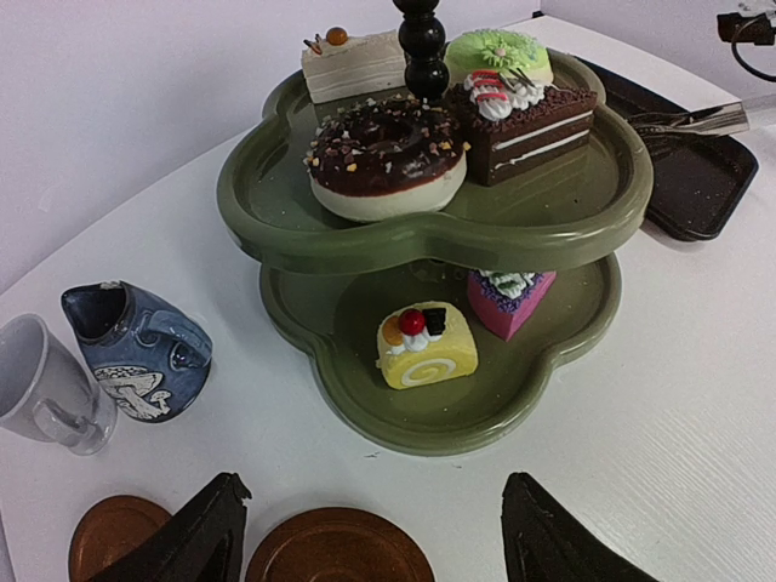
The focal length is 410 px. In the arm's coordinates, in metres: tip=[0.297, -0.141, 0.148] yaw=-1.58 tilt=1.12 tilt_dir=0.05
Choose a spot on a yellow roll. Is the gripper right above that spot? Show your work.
Yellow roll: at (424, 346)
Going straight down, the gripper lands at: (406, 536)
Gap right in the picture: about 0.016 m
Gap up in the picture: about 0.098 m
Picture right, in the arm's axes = (cos(yaw), sin(yaw)) = (cos(-1.58), sin(-1.58)) = (-0.009, -1.000)
Picture up, in the arm's axes = (-sin(yaw), cos(yaw)) = (1.000, -0.009)
Move = gap right * picture right + gap up * picture up = 0.016 * (-0.009, -1.000) + 0.098 * (1.000, -0.009) = (0.098, -0.017) m
Target = tip + move = (0.297, -0.141) + (0.098, -0.017) = (0.395, -0.158) m
Length of the move = sqrt(0.098^2 + (-0.017)^2) = 0.099 m
Lined up (within 0.02 m)? 0.099 >= 0.02, so no
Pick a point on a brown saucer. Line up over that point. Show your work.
Brown saucer: at (340, 555)
Going straight down, the gripper lands at: (406, 536)
Gap right in the picture: about -0.037 m
Gap up in the picture: about -0.012 m
Picture right, in the arm's axes = (cos(yaw), sin(yaw)) = (cos(-1.58), sin(-1.58)) = (-0.009, -1.000)
Picture up, in the arm's axes = (-sin(yaw), cos(yaw)) = (1.000, -0.009)
Move = gap right * picture right + gap up * picture up = -0.037 * (-0.009, -1.000) + (-0.012) * (1.000, -0.009) = (-0.012, 0.037) m
Target = tip + move = (0.297, -0.141) + (-0.012, 0.037) = (0.285, -0.104) m
Length of the move = sqrt((-0.012)^2 + 0.037^2) = 0.039 m
Lined up before moving (within 0.02 m)? 0.039 >= 0.02, so no
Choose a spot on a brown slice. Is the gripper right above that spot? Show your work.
Brown slice: at (524, 121)
Going straight down, the gripper lands at: (406, 536)
Gap right in the picture: about 0.065 m
Gap up in the picture: about 0.135 m
Picture right, in the arm's axes = (cos(yaw), sin(yaw)) = (cos(-1.58), sin(-1.58)) = (-0.009, -1.000)
Picture up, in the arm's axes = (-sin(yaw), cos(yaw)) = (1.000, -0.009)
Move = gap right * picture right + gap up * picture up = 0.065 * (-0.009, -1.000) + 0.135 * (1.000, -0.009) = (0.134, -0.066) m
Target = tip + move = (0.297, -0.141) + (0.134, -0.066) = (0.431, -0.207) m
Length of the move = sqrt(0.134^2 + (-0.066)^2) = 0.149 m
Lined up (within 0.02 m)? 0.149 >= 0.02, so no
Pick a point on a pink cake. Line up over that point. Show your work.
Pink cake: at (509, 301)
Going straight down, the gripper lands at: (406, 536)
Gap right in the picture: about 0.073 m
Gap up in the picture: about 0.135 m
Picture right, in the arm's axes = (cos(yaw), sin(yaw)) = (cos(-1.58), sin(-1.58)) = (-0.009, -1.000)
Picture up, in the arm's axes = (-sin(yaw), cos(yaw)) = (1.000, -0.009)
Move = gap right * picture right + gap up * picture up = 0.073 * (-0.009, -1.000) + 0.135 * (1.000, -0.009) = (0.134, -0.074) m
Target = tip + move = (0.297, -0.141) + (0.134, -0.074) = (0.431, -0.215) m
Length of the move = sqrt(0.134^2 + (-0.074)^2) = 0.153 m
Lined up before moving (within 0.02 m)? 0.153 >= 0.02, so no
